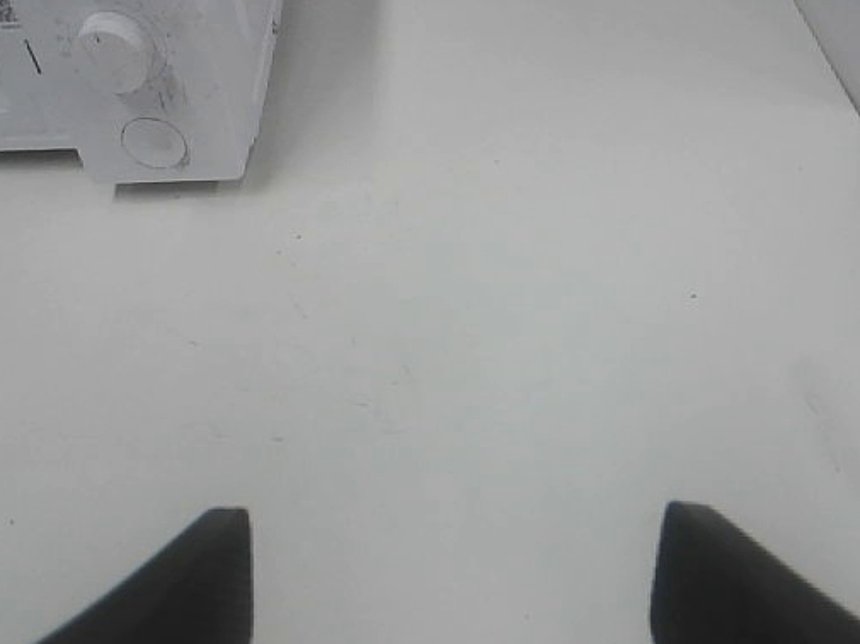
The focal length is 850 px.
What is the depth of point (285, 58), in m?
0.63
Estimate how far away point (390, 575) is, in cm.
37.0
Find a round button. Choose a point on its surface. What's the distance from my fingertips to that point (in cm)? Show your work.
Where the fingertips would meet: pixel (454, 569), depth ≈ 12.0 cm
Round button: pixel (152, 140), depth ≈ 49.0 cm
Ahead = object depth − fingertip depth = 49.0 − 12.0 = 37.0 cm
Right of the fingertips ≈ -17.2 cm
Down from the fingertips ≈ -15.0 cm
Straight-line distance = √(ahead² + right² + down²) = √(37.0² + (-17.2)² + (-15.0)²) = 43.5 cm
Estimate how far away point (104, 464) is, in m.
0.41
